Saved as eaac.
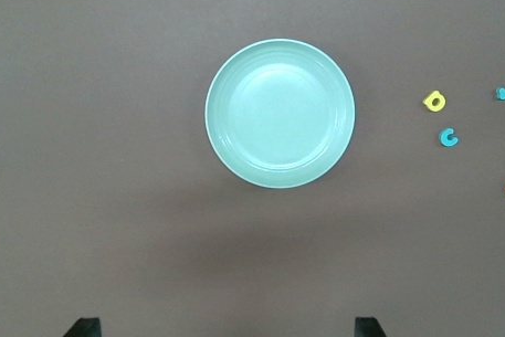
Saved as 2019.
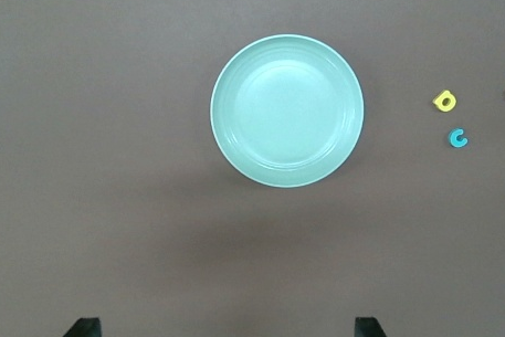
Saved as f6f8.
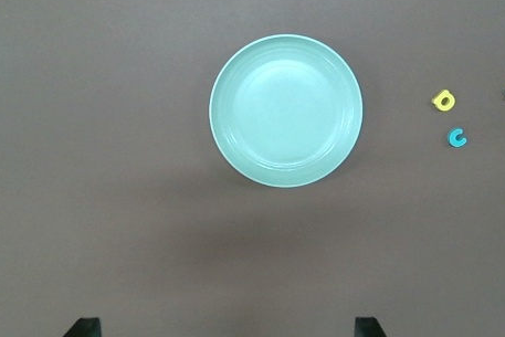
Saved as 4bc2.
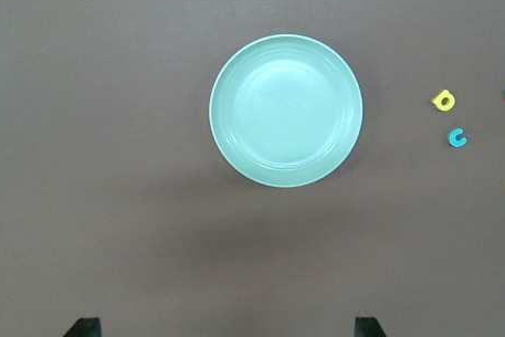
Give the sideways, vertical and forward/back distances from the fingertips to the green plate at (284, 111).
Right 1.8 inches / up 3.9 inches / forward 16.4 inches.

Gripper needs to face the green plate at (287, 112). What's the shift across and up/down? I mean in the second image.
Right 2.0 inches / up 3.8 inches.

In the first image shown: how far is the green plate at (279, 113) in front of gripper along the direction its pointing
16.9 inches.

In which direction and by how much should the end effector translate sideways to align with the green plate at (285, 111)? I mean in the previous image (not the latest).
Right 1.9 inches.

